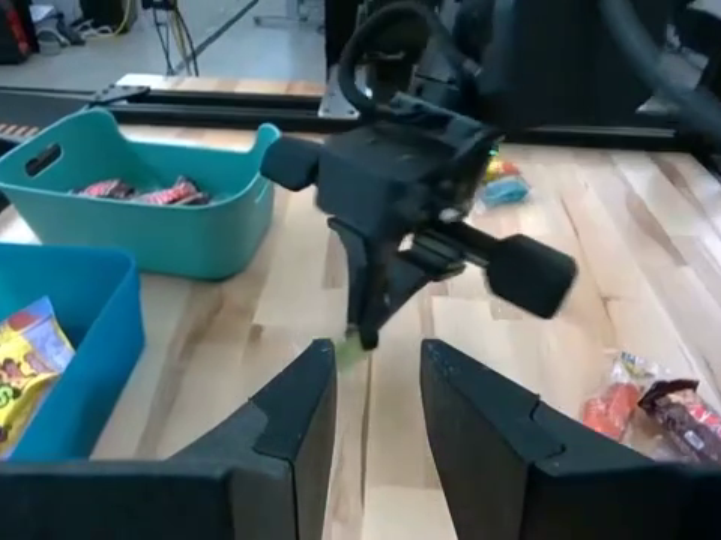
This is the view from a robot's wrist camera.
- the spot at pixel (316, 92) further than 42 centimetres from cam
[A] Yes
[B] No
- A
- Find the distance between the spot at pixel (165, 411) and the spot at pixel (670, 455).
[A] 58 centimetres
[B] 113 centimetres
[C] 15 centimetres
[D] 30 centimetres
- D
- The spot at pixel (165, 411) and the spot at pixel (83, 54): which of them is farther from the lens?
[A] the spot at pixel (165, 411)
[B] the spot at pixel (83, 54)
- B
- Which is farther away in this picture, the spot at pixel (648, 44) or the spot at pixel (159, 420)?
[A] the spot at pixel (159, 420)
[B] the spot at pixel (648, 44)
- A
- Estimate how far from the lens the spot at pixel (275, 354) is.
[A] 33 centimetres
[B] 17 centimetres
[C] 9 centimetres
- A
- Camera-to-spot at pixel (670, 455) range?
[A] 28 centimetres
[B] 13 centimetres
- A
